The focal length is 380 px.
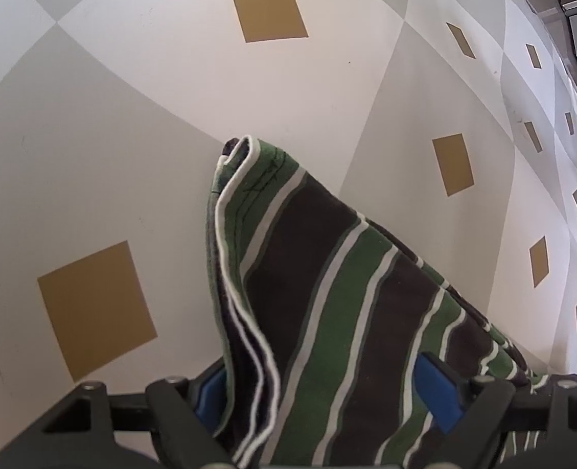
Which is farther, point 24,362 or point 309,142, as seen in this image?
point 309,142

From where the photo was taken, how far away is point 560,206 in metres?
0.41

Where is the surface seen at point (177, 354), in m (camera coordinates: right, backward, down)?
(-0.049, -0.154, 0.050)

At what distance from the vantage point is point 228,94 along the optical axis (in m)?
0.18

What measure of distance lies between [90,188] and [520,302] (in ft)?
1.16

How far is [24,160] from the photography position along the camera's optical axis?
120 mm

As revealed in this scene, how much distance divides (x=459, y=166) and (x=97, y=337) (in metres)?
0.27

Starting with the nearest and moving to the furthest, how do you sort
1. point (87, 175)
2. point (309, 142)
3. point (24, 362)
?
point (24, 362), point (87, 175), point (309, 142)

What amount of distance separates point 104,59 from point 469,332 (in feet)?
0.89

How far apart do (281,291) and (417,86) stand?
18.7 centimetres

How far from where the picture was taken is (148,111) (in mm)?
161

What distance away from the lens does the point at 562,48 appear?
5.425 feet

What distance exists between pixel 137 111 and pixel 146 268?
0.07 metres

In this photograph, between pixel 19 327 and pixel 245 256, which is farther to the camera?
pixel 245 256

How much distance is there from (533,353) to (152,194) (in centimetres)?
37.8

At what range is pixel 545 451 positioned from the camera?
0.05 meters

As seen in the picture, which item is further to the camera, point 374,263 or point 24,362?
point 374,263

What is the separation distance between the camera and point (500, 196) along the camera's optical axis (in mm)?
301

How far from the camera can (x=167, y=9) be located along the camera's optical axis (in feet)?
0.55

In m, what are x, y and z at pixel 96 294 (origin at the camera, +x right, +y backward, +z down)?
(-0.078, -0.139, 0.022)

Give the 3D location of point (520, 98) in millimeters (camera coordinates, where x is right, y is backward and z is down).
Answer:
(300, -417, -191)

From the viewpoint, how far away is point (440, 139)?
0.26m

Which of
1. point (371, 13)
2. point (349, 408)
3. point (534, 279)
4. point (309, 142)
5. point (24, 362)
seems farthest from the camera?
point (534, 279)
